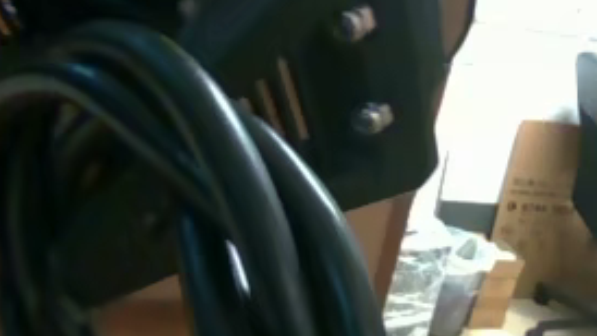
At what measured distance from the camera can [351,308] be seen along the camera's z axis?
0.222 ft

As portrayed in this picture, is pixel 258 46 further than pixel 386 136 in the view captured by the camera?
No

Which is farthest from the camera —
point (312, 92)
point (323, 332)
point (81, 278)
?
point (312, 92)

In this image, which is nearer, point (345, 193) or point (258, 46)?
point (258, 46)

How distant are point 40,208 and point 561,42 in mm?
2671

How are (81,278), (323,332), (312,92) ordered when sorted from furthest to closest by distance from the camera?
1. (312,92)
2. (81,278)
3. (323,332)

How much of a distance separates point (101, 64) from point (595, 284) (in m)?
3.034

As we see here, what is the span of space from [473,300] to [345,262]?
254.0cm

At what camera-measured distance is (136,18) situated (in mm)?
199

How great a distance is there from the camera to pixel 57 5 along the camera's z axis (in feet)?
0.676

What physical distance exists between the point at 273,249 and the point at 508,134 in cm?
271.4

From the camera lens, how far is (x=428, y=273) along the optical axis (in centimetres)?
229.6

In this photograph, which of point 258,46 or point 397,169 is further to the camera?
point 397,169

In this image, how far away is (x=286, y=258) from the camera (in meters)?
0.068

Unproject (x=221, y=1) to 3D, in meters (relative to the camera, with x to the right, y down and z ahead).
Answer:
(-0.012, -0.027, 0.119)

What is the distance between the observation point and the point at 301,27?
0.122 metres

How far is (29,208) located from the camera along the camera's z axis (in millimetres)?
105

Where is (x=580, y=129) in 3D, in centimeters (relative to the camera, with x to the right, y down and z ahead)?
(98.5, -13.2, 244.4)

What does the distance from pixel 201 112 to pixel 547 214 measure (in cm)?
281.9

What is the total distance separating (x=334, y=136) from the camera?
14.1cm

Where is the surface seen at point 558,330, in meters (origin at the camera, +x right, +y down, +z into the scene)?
(1.013, 0.629, 2.647)

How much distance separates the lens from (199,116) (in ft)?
0.249
